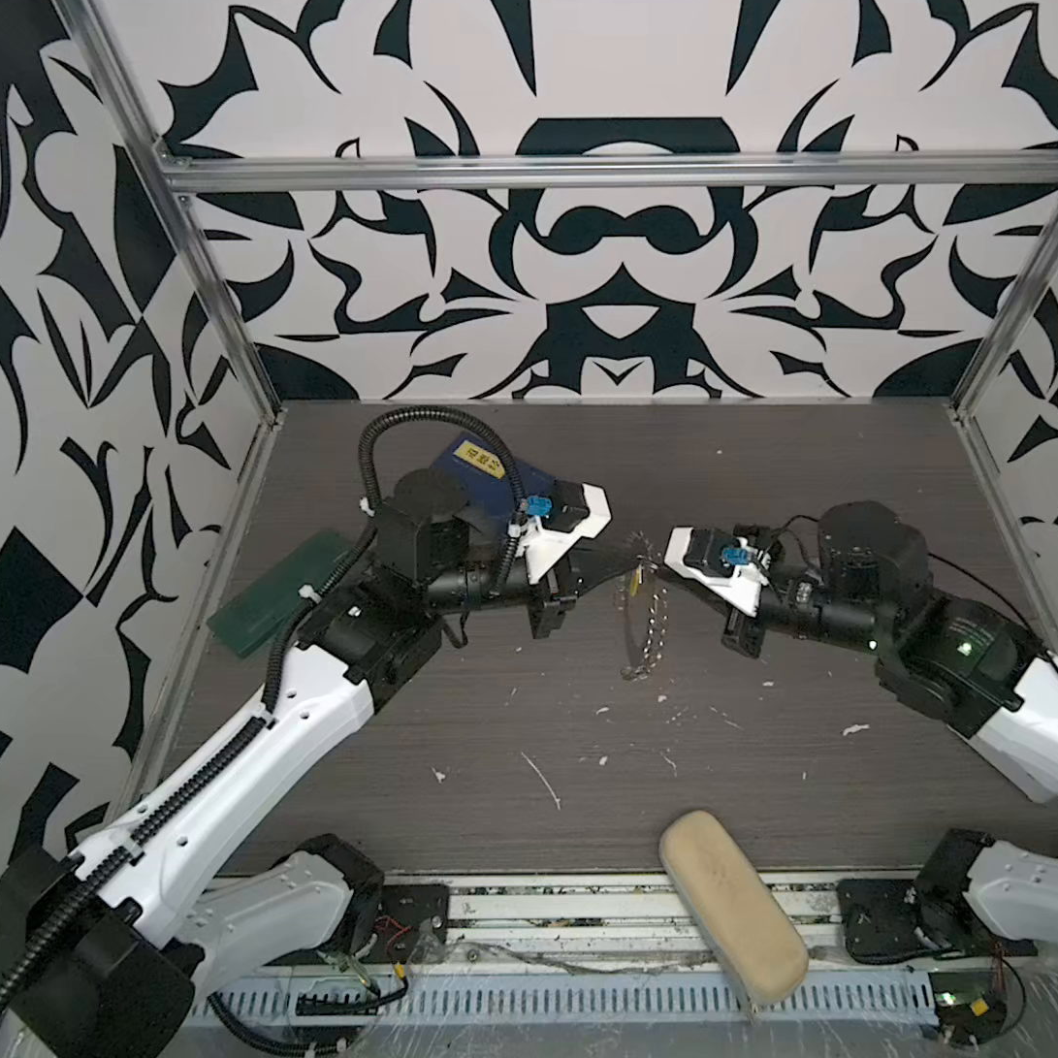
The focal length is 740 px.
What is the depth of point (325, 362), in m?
1.213
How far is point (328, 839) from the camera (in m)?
0.685
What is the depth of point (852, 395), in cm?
128.1
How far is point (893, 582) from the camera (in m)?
0.498
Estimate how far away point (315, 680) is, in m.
0.492
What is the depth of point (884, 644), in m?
0.523
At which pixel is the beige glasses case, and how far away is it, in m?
(765, 954), 0.702 m
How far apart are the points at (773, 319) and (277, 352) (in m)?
0.797
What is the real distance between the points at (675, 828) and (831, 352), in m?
0.780
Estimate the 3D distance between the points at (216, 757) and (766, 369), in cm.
101.2
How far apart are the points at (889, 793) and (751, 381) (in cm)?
67.4
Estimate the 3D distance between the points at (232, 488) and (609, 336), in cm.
65.2
